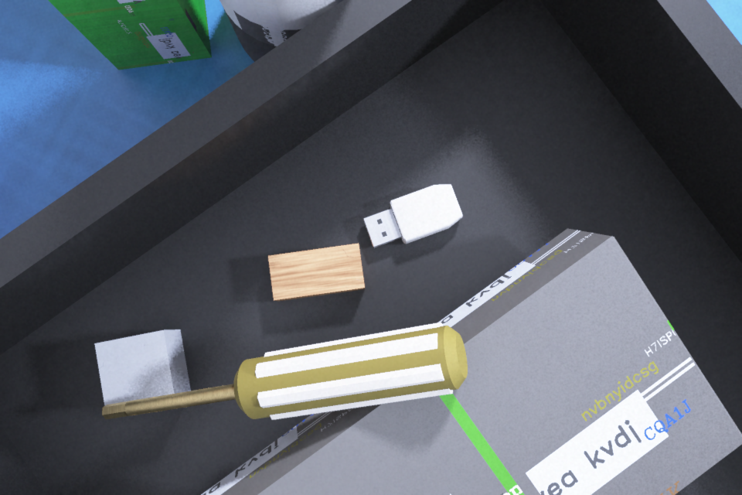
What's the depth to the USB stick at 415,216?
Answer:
31.0 cm
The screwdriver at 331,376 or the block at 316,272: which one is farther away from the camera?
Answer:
the block
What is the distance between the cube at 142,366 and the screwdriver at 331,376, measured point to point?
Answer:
8.1 cm
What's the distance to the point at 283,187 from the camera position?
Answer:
32.1 cm
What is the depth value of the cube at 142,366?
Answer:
28.9 cm
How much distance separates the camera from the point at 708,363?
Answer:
31.4 cm
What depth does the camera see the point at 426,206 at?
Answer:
31.0 cm
